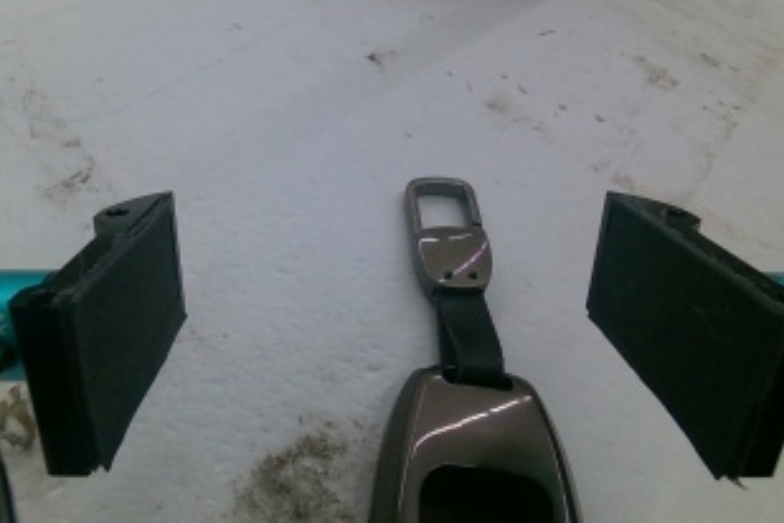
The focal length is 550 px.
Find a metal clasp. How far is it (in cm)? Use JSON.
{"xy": [450, 250], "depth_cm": 15.8}
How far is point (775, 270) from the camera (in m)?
0.17
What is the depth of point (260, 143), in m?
0.19
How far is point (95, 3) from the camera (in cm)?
23.1
